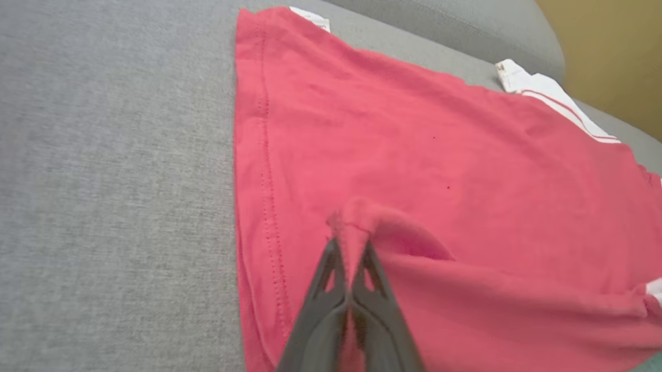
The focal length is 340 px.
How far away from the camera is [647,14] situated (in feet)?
1.883

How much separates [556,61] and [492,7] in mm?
176

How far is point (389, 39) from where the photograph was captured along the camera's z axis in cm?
32.1

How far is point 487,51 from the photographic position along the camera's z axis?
57.7cm

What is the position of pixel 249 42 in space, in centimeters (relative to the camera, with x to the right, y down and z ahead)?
(-5.0, -8.9, 22.1)

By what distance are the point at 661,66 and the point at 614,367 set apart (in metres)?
0.633

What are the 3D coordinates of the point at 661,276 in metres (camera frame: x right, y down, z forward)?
(0.275, 0.074, 0.253)

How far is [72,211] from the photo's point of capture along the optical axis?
136 mm

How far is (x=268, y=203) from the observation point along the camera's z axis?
0.530 ft

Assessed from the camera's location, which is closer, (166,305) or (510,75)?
(166,305)

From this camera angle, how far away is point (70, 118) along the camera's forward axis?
0.519 ft

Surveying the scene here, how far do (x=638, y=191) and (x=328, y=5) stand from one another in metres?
0.351

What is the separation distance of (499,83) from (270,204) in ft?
0.994

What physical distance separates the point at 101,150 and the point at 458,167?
202 mm

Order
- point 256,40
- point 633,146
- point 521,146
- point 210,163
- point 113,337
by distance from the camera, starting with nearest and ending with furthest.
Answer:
point 113,337, point 210,163, point 256,40, point 521,146, point 633,146

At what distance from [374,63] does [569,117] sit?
0.229 m

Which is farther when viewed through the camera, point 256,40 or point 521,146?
point 521,146

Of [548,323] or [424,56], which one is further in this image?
[424,56]

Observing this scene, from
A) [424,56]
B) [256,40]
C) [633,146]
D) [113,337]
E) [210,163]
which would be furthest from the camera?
[633,146]

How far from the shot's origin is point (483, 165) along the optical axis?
0.241m

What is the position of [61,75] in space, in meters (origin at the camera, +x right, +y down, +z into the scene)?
(-0.130, -0.054, 0.170)

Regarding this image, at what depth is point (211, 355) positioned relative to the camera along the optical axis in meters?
0.124

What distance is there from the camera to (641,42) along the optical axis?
576 mm
